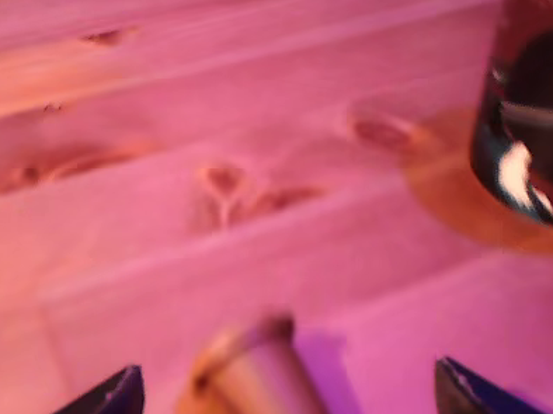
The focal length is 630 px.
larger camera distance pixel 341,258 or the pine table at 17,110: pine table at 17,110
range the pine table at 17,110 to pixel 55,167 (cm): 4.1
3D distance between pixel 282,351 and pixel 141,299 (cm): 5.4
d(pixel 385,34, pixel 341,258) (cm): 15.0
